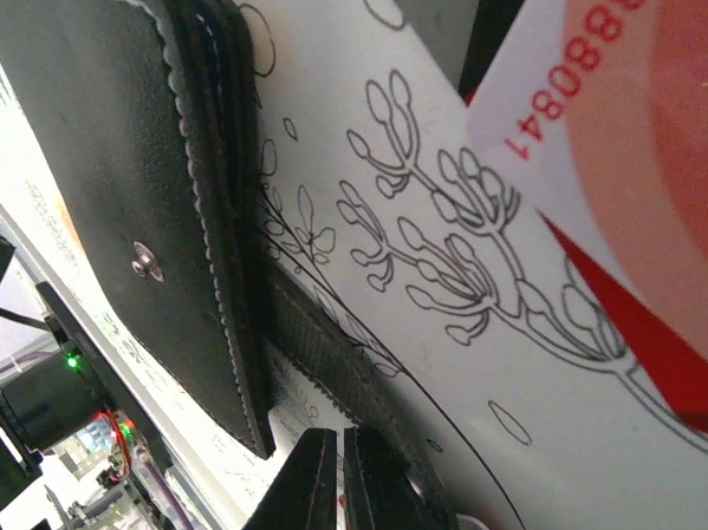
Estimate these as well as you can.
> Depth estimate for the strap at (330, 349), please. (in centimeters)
Around 8.7 centimeters.
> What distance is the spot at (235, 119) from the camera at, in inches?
The spot at (235, 119) sits about 2.7 inches away.
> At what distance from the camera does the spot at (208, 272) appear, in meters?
Approximately 0.080 meters.
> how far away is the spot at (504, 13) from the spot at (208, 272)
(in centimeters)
I'd say 5.7 centimeters.
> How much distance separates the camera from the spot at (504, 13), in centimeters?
The camera is 3.9 centimeters from the spot at (504, 13).
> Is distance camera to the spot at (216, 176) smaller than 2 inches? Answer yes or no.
No.
